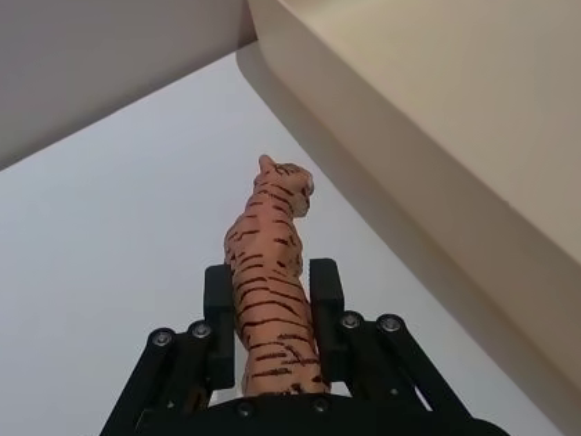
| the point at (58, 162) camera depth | 298 millimeters |
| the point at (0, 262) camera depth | 265 millimeters |
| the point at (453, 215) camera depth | 210 millimeters |
